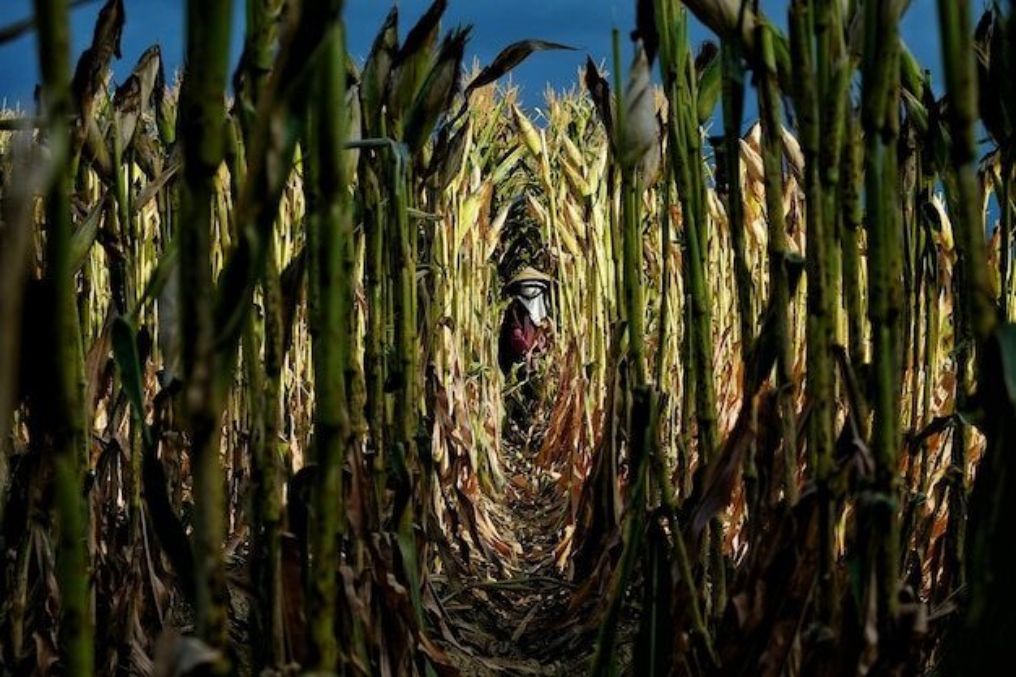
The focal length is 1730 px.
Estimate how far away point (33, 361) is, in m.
3.162
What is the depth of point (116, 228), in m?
4.776
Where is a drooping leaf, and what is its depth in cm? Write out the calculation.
Location: (130, 369)
Endpoints: (119, 315), (146, 444)
Span in the image = √((146 - 119)² + (444 - 315)²) = 132 px
Actual span ≈ 28.0 cm
Depth = focal length × actual span / span in the image = 1730 × 28.0 / 132 = 367.0 cm
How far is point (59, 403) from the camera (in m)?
3.146
